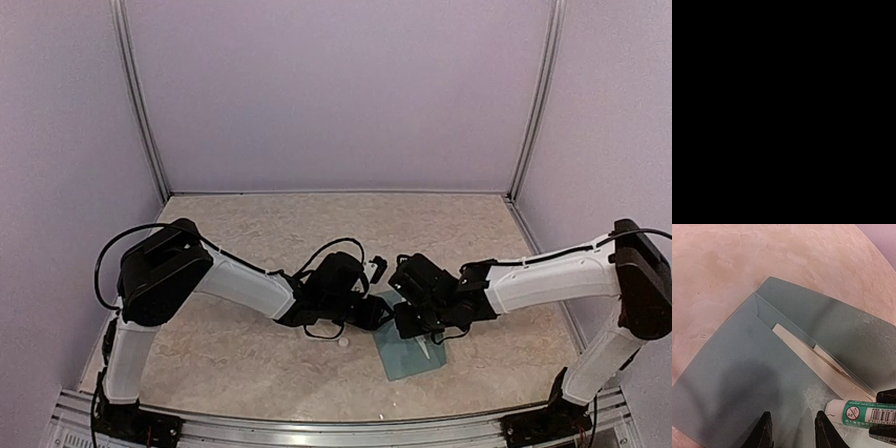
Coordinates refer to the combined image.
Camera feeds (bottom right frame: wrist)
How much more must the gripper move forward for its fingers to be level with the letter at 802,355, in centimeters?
About 4.3 centimeters along the axis.

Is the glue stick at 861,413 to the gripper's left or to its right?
For the glue stick at 861,413, it's right.

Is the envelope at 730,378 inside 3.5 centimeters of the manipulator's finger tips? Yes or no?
No

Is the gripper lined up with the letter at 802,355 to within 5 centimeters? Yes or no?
Yes

